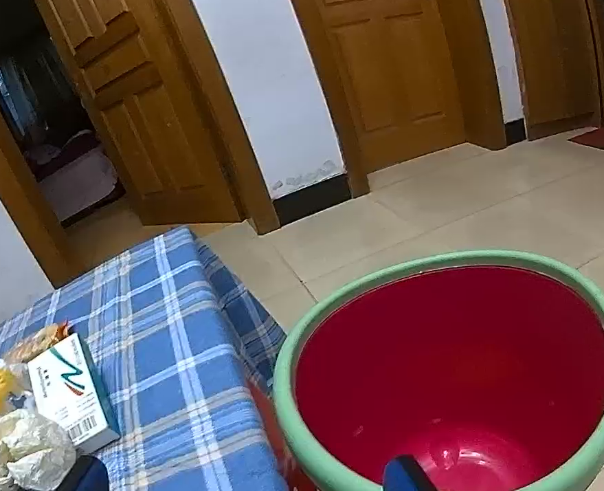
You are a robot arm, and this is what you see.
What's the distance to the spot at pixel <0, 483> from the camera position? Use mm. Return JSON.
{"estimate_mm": 187}
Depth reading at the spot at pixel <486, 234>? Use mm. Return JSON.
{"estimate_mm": 1381}
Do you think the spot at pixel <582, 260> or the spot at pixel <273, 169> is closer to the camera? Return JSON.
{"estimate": "spot at pixel <582, 260>"}
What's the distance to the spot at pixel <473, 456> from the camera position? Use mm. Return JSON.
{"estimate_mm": 408}
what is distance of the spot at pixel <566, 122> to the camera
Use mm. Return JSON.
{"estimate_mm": 2160}
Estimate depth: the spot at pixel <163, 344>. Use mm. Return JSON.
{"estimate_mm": 313}
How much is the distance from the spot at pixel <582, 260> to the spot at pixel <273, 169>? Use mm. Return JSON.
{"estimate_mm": 1199}
